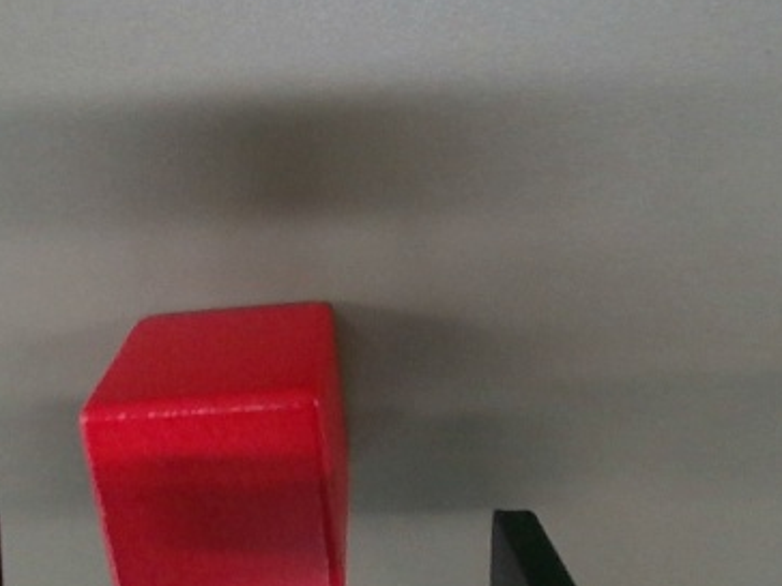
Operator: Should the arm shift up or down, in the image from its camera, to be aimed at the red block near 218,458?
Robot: up
